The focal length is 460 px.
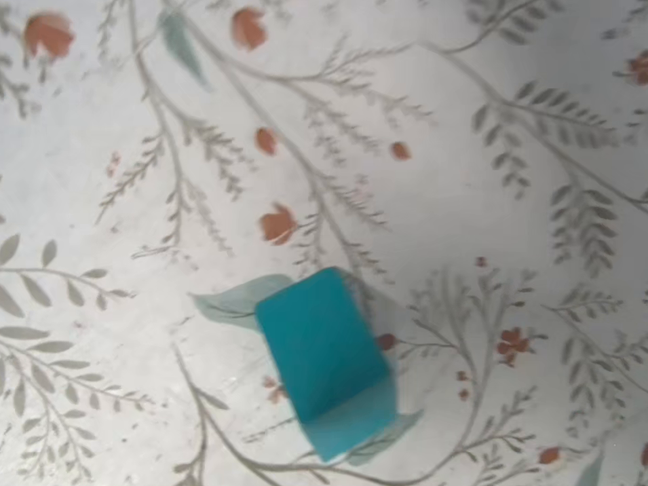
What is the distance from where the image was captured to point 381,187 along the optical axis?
0.494 ft

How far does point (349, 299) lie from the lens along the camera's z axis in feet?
0.462

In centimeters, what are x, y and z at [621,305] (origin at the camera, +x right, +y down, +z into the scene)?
(12.0, 2.4, 17.1)

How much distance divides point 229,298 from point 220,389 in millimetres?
27

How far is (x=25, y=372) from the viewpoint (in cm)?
13.5

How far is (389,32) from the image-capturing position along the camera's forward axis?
0.148 metres

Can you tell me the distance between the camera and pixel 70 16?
13.3 centimetres

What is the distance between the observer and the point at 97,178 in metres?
0.136

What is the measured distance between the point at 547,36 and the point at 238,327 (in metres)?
0.142

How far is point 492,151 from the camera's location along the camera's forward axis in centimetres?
15.7

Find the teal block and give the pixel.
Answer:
(322, 358)

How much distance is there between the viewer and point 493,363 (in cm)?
16.2

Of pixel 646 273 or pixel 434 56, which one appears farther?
pixel 646 273

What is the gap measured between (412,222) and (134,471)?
112 millimetres

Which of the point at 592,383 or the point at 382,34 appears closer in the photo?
the point at 382,34

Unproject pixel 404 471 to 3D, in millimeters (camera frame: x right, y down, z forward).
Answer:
(29, 76, 158)
